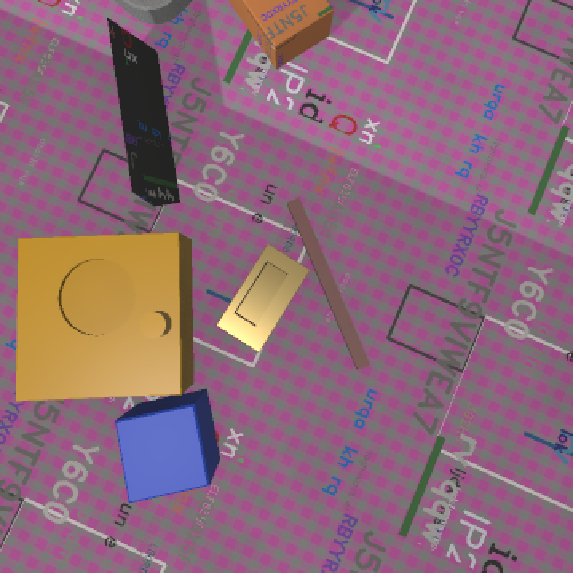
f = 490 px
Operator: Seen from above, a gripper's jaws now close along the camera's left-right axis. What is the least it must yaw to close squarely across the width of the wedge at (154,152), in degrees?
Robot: 11
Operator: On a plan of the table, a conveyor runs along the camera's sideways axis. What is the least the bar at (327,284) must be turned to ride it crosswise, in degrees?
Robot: 24
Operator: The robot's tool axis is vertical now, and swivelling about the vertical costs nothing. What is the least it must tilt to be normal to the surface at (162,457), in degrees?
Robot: 0
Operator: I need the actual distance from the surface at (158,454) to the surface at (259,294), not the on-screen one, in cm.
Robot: 13
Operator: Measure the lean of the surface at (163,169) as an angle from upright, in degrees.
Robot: 21
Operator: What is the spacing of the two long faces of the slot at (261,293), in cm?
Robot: 2
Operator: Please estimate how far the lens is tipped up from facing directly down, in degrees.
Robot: 1
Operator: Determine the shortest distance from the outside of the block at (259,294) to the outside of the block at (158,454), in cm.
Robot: 5
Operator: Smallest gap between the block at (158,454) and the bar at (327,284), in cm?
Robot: 11
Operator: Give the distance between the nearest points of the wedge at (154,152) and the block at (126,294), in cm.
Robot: 3
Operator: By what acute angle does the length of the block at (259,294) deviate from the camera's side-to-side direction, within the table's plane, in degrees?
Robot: 58
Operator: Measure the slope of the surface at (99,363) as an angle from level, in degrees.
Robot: 0
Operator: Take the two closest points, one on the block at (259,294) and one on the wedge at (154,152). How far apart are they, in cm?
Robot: 8
